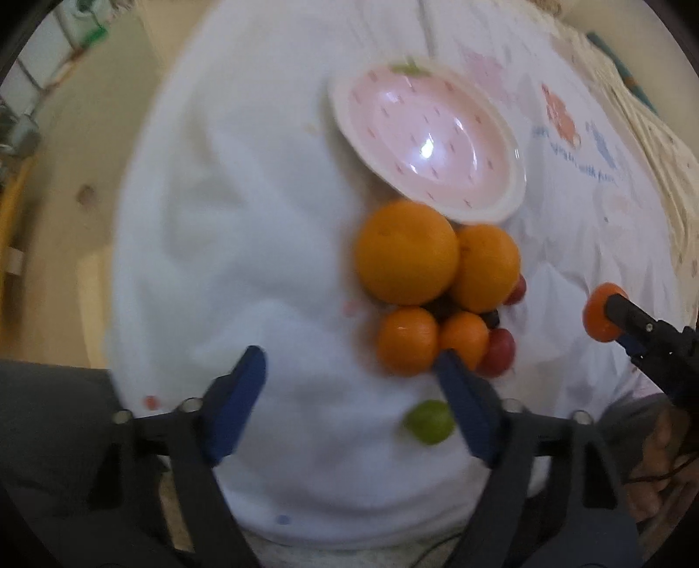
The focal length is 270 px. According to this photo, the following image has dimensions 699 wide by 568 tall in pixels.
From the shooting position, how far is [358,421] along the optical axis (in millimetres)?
146

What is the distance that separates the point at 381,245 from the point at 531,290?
167mm

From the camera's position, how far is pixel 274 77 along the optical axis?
158 millimetres

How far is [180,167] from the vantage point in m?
0.152

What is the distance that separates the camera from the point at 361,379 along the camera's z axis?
154 mm

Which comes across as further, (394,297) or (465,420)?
(394,297)

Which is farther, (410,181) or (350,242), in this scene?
(410,181)

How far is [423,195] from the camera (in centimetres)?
18.7

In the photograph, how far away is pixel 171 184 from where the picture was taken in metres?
0.155

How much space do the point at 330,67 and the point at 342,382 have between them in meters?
0.255

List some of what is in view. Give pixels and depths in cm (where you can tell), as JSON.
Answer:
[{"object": "green grape", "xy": [428, 421], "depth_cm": 14.2}, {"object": "beige cloth", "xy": [634, 110]}, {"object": "pink strawberry-pattern plate", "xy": [427, 135], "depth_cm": 21.6}]

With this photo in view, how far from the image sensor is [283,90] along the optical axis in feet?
0.528

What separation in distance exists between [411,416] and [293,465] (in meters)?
0.079

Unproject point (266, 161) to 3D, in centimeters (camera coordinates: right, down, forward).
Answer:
(-5.3, -7.5, 15.2)

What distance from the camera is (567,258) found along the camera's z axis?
9.03 inches

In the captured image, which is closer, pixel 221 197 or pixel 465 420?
pixel 465 420

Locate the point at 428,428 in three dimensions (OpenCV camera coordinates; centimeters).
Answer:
(4.7, 8.9, 14.0)

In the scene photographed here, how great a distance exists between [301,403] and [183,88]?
0.282 metres
